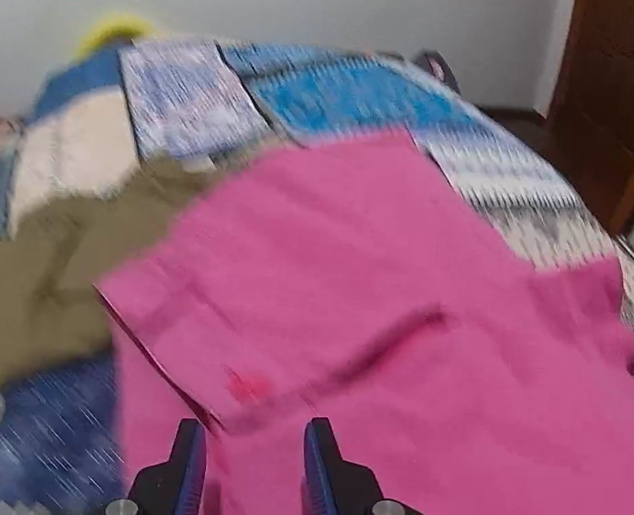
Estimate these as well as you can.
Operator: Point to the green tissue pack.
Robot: Green tissue pack not visible.
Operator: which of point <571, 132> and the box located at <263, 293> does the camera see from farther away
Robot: Not in view.
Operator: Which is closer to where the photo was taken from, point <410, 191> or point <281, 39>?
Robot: Point <410, 191>.
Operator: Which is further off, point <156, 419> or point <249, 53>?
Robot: Point <249, 53>.
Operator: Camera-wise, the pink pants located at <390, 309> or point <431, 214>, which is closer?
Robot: The pink pants located at <390, 309>.
